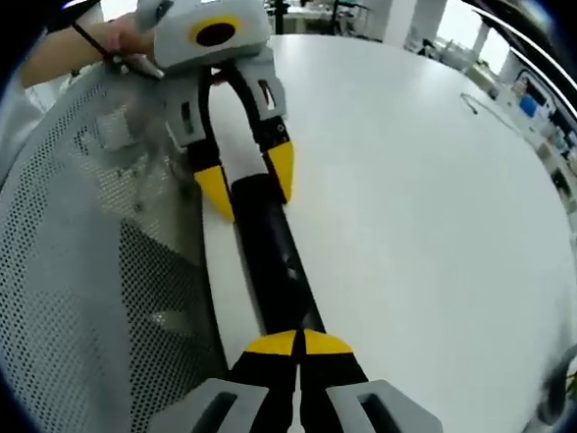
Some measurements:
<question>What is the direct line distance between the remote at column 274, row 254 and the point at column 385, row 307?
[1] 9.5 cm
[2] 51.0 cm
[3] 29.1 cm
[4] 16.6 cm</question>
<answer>[1]</answer>
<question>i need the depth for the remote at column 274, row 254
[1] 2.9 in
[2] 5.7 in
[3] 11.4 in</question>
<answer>[2]</answer>
